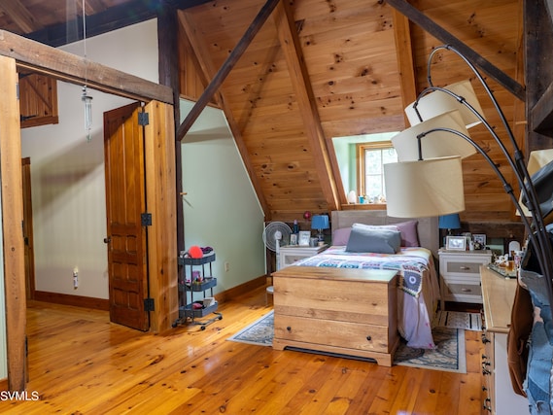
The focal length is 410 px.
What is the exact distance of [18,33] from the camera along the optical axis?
500 centimetres

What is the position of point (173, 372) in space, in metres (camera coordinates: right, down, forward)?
(-0.77, 1.23, 3.03)

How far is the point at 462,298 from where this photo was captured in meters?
4.58

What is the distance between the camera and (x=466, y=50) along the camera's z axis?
125 inches

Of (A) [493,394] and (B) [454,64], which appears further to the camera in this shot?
(B) [454,64]

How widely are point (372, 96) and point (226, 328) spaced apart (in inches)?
112

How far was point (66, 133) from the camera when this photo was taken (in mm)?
4928

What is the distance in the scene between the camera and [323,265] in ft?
12.7

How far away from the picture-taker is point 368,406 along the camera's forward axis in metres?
2.51

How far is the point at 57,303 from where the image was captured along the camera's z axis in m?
5.06

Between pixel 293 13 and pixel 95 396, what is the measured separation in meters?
3.70

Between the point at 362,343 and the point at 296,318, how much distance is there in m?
0.56

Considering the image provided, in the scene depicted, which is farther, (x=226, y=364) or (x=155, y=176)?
(x=155, y=176)

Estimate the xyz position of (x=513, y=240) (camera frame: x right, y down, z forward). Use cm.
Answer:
(273, 38, 480)

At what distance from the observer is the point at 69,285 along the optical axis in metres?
4.96

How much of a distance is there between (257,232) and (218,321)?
189cm

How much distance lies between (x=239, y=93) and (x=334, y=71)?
3.93 ft

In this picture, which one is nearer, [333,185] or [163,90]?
[163,90]

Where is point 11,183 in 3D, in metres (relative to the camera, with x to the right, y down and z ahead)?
(-1.77, -0.16, 2.68)

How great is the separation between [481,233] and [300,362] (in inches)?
116

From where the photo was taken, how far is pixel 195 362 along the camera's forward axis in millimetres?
3220

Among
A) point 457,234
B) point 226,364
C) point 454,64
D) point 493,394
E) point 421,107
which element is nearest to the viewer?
point 421,107

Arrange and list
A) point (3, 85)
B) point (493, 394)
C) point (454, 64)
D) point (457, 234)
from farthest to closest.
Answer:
point (457, 234), point (454, 64), point (3, 85), point (493, 394)
